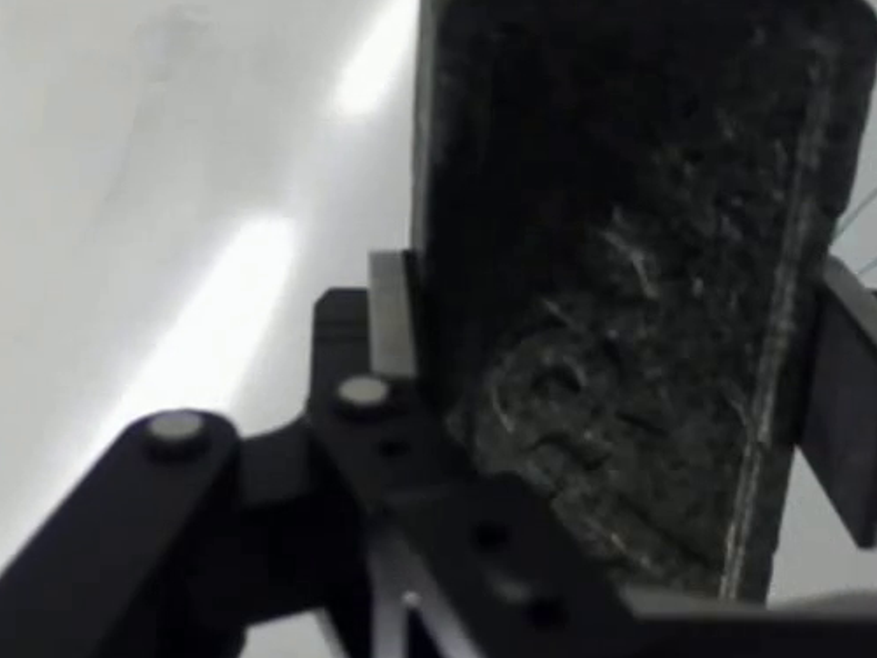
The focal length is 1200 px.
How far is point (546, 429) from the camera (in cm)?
15.1
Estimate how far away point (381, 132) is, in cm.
33.9
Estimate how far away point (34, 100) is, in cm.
36.0
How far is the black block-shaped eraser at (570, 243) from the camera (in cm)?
14.3
